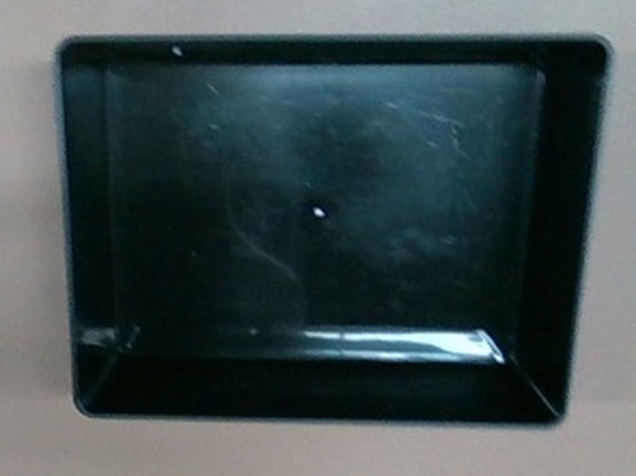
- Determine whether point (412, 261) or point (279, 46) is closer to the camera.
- Point (279, 46).
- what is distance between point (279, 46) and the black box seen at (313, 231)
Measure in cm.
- About 14.3 cm.
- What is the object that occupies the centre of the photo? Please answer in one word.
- Tray
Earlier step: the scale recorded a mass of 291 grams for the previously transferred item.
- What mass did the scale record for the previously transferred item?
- The scale recorded a mass of 291 grams.
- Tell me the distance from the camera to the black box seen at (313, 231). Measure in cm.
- About 61.5 cm.
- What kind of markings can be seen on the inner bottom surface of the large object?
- The inner bottom surface bears thin, pale scratches and scuff marks.
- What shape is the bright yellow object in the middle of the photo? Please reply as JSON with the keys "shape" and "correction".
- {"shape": "roughly rectangular", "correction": "The object in the middle of the photo is black, not bright yellow."}
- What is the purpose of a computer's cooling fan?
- A cooling fan moves air through the computer to carry heat away from its components.
